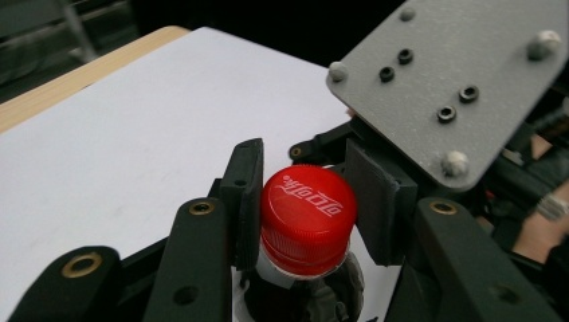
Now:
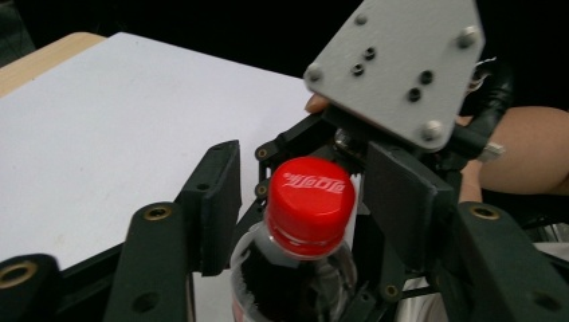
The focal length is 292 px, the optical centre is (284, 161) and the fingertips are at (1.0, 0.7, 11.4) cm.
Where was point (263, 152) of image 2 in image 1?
[297, 151]
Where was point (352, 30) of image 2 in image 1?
[393, 26]
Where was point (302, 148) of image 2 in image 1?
[342, 157]
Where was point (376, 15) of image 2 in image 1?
[427, 10]
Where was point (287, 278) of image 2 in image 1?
[283, 299]
